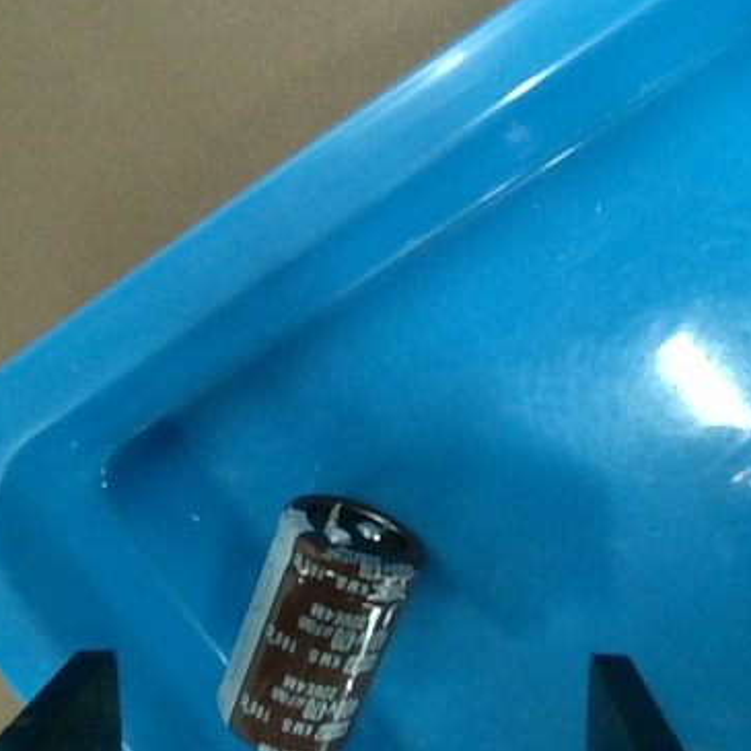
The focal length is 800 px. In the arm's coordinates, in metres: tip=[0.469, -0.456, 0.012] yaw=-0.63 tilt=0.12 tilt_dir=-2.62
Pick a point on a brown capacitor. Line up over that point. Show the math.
Brown capacitor: pixel (322, 630)
Going straight down, the gripper lands at: (353, 699)
Gap right in the picture ≈ -0.005 m
Gap up in the picture ≈ 0.021 m
Picture right, in the arm's axes = (cos(yaw), sin(yaw)) = (cos(-0.63), sin(-0.63)) = (0.808, -0.589)
Picture up, in the arm's axes = (-sin(yaw), cos(yaw)) = (0.589, 0.808)
Move = gap right × picture right + gap up × picture up = -0.005 × (0.808, -0.589) + 0.021 × (0.589, 0.808) = (0.008, 0.020) m
Target = tip + move = (0.469, -0.456) + (0.008, 0.020) = (0.477, -0.436) m
Length of the move = √(0.008² + 0.020²) = 0.022 m
Lined up to begin with (within 0.02 m)? 0.022 ≥ 0.02, so no
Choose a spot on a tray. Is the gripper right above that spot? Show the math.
Tray: pixel (356, 204)
Going straight down, the gripper lands at: (353, 699)
Gap right in the picture ≈ 0.005 m
Gap up in the picture ≈ 0.099 m
Picture right, in the arm's axes = (cos(yaw), sin(yaw)) = (cos(-0.63), sin(-0.63)) = (0.808, -0.589)
Picture up, in the arm's axes = (-sin(yaw), cos(yaw)) = (0.589, 0.808)
Move = gap right × picture right + gap up × picture up = 0.005 × (0.808, -0.589) + 0.099 × (0.589, 0.808) = (0.062, 0.077) m
Target = tip + move = (0.469, -0.456) + (0.062, 0.077) = (0.531, -0.379) m
Length of the move = √(0.062² + 0.077²) = 0.099 m
Lined up (within 0.02 m)? 0.099 ≥ 0.02, so no
